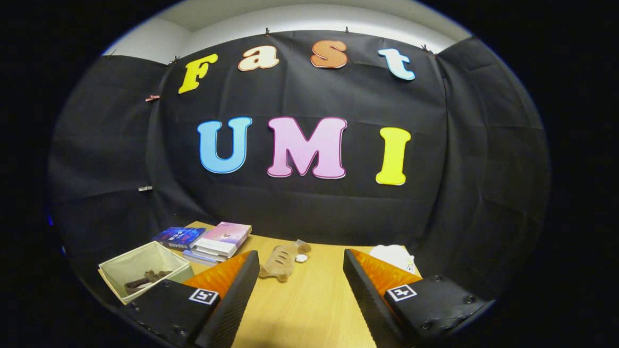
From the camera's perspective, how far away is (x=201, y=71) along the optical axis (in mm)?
757

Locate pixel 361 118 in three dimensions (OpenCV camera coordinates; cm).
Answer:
(24.3, -30.0, 75.1)

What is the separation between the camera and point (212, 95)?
77.1 centimetres

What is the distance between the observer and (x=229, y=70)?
0.743 metres

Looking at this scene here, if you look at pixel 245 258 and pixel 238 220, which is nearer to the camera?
pixel 245 258

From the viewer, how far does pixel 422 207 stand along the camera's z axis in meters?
0.787

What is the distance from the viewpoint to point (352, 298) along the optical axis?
367 millimetres

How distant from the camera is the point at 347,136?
76.6cm

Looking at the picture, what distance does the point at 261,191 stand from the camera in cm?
81.2

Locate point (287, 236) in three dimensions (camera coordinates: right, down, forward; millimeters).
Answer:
(-112, 365, 830)

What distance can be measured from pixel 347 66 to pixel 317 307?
112.8 centimetres

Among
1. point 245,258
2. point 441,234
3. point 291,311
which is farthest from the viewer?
point 441,234

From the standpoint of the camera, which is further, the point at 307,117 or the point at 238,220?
the point at 238,220

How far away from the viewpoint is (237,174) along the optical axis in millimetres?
812

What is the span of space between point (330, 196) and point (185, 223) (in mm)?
978

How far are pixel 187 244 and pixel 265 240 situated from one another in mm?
363

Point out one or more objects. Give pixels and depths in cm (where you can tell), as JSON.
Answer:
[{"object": "open beige fabric storage box", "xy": [141, 270]}, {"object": "light wood-grain table", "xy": [303, 314]}, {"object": "tan perforated clog-type shoe", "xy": [281, 262], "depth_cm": 49.8}]

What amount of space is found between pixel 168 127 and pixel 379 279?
1273 millimetres
